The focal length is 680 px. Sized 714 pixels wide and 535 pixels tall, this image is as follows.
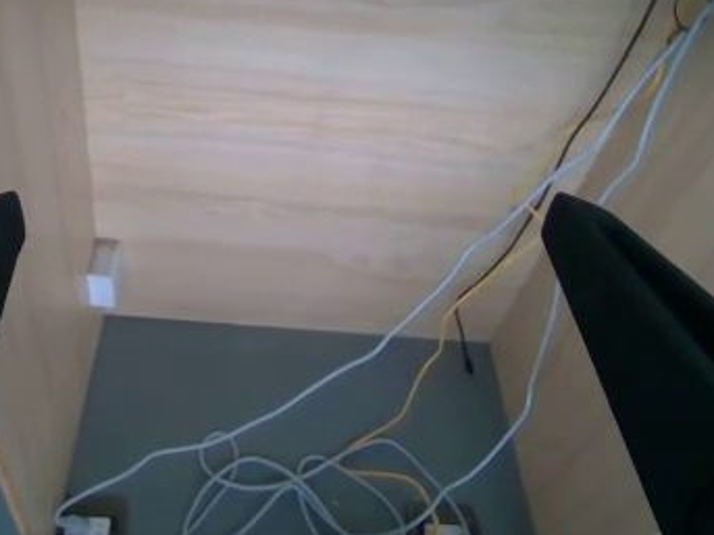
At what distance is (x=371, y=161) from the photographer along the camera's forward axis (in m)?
1.021

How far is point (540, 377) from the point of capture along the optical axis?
3.869 ft

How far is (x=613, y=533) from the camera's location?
3.240 ft

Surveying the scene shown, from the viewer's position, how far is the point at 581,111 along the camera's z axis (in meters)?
0.993

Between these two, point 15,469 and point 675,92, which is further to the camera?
point 675,92

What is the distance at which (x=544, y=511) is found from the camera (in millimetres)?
1145

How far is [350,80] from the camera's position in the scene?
0.916 meters

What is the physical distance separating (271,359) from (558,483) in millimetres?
480

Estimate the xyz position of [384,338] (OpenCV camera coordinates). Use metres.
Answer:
(0.044, 0.130, 1.310)

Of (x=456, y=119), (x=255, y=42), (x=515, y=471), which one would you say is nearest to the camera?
(x=255, y=42)

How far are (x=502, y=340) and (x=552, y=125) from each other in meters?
0.430

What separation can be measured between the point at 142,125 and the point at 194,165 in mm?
97

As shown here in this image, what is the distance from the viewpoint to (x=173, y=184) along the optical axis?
39.78 inches

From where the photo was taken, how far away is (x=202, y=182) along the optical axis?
101.3 cm

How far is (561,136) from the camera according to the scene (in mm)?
1021

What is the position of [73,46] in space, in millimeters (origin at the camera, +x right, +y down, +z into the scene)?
(-340, -266, 805)

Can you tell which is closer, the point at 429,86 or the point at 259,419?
the point at 429,86

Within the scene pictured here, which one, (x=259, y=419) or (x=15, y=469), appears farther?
(x=259, y=419)

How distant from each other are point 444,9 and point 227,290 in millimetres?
581

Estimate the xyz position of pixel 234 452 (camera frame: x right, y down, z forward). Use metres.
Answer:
(-0.197, 0.297, 1.118)

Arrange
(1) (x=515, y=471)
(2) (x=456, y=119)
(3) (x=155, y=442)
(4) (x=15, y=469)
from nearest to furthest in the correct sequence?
1. (4) (x=15, y=469)
2. (2) (x=456, y=119)
3. (3) (x=155, y=442)
4. (1) (x=515, y=471)

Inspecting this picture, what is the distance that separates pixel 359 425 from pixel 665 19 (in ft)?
2.378

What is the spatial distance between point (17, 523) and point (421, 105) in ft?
2.359
